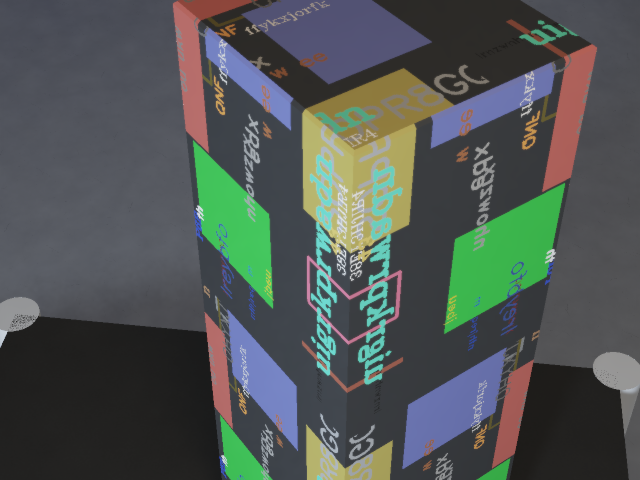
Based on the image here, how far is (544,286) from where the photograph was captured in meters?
0.284

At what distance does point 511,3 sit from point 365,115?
55 millimetres

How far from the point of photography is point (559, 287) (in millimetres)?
1991

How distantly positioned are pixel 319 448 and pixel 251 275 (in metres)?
0.050

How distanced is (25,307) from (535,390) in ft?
0.704

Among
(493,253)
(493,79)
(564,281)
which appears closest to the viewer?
(493,79)

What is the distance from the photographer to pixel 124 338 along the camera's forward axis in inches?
17.62

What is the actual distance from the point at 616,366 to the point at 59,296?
5.404ft

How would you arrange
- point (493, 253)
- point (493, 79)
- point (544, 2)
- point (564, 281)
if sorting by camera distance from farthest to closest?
point (544, 2) → point (564, 281) → point (493, 253) → point (493, 79)

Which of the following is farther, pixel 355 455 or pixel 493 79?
pixel 355 455

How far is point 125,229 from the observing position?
2.106 meters

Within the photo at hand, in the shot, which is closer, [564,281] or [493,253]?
[493,253]

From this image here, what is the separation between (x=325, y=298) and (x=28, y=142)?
7.109ft

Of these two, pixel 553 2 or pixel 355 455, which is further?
pixel 553 2

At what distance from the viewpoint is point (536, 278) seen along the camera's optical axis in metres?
0.279

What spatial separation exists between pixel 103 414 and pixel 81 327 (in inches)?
1.90

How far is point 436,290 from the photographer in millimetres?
254

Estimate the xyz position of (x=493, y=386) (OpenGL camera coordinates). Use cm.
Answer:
(4.8, -4.0, -30.0)

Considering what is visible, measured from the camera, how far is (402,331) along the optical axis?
25.5 cm

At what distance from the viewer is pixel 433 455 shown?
30.2cm

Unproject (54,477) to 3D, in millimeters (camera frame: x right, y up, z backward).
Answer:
(-97, -87, -397)

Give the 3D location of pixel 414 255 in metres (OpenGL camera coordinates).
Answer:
(0.021, -0.003, -0.240)

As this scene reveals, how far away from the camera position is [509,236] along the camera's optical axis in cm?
25.9
